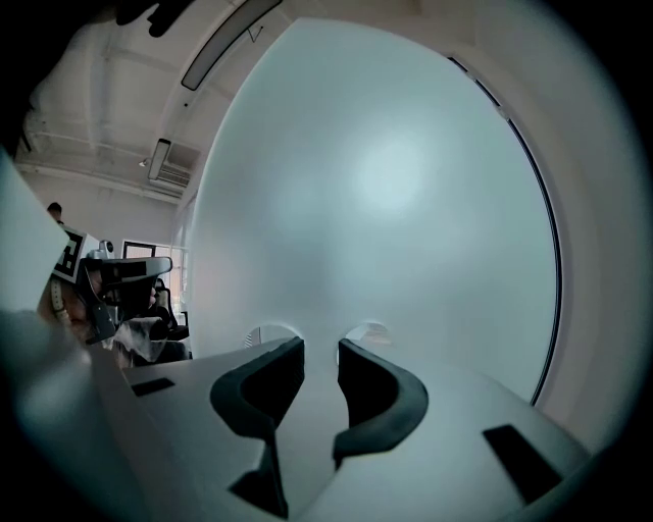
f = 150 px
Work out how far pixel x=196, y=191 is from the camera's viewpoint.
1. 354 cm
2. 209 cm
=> 2
